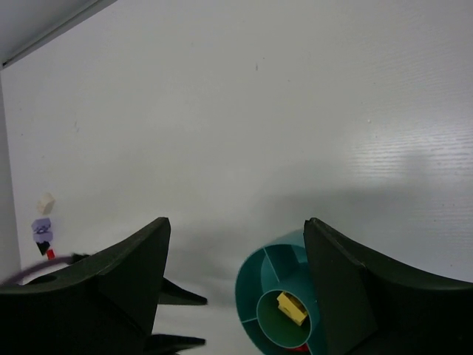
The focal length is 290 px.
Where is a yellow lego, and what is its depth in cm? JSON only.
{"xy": [292, 308], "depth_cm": 29.1}
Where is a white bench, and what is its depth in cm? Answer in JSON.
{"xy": [259, 111], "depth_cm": 43.2}
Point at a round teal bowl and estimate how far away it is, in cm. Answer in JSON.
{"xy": [251, 285], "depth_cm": 39.3}
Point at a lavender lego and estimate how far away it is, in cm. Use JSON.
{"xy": [42, 228], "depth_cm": 73.5}
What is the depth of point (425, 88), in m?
0.33
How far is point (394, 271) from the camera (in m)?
0.08
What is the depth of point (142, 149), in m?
0.56
